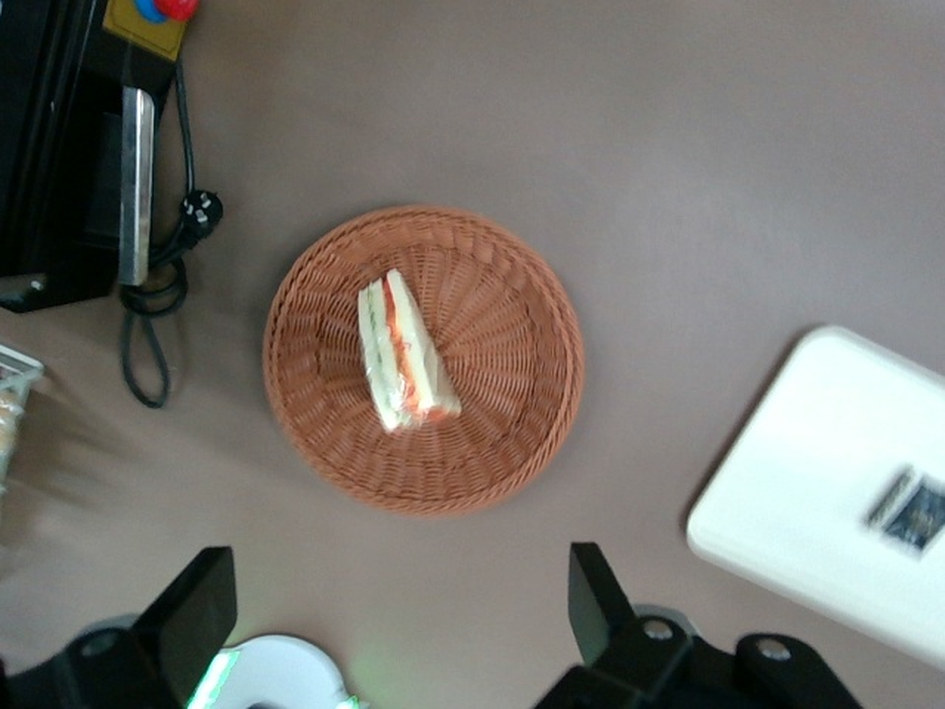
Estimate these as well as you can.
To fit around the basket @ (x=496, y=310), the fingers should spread 29.2 cm.
